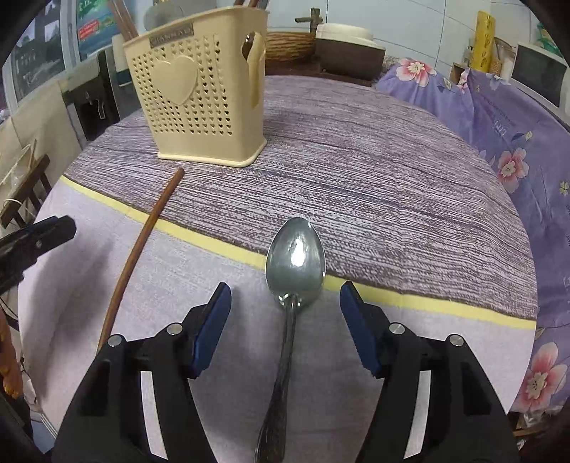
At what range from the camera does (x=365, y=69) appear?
1.709ft

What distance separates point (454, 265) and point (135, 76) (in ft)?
1.128

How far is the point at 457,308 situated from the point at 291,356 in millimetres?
122

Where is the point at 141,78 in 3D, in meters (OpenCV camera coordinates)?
(-0.145, -0.152, 0.144)

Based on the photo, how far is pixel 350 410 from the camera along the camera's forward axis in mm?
84

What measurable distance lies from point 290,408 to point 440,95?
817 mm

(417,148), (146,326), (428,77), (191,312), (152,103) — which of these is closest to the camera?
(191,312)

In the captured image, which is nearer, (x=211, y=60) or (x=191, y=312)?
(x=191, y=312)

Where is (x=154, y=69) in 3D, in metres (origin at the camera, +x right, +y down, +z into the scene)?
(-0.123, -0.149, 0.135)

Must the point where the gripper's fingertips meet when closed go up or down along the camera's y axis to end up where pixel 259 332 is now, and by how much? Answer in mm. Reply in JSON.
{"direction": "down", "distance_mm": 22}

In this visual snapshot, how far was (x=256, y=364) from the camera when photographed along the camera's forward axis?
0.103 metres

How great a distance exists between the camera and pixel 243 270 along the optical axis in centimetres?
14.1

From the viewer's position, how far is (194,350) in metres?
0.065

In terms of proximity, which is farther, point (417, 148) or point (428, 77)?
point (428, 77)

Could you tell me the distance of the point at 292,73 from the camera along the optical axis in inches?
23.14

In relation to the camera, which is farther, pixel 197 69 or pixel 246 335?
pixel 197 69

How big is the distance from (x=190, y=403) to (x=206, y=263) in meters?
0.108

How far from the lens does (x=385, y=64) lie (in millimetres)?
538

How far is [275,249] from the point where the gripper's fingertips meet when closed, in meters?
0.026

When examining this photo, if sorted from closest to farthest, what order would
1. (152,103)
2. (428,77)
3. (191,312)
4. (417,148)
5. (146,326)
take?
(191,312) < (146,326) < (152,103) < (417,148) < (428,77)

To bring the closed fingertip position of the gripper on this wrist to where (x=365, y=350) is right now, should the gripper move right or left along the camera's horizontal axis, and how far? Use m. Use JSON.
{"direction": "right", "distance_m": 0.030}

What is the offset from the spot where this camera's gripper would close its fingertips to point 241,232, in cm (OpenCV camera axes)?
(-3.4, -3.5, 3.1)

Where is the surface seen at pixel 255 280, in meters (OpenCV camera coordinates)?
(-0.019, 0.032, 0.136)

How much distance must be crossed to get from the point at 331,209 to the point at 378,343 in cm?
12.3

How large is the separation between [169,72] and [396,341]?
0.797 ft

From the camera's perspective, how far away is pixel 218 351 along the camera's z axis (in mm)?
107

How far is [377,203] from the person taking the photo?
7.07 inches
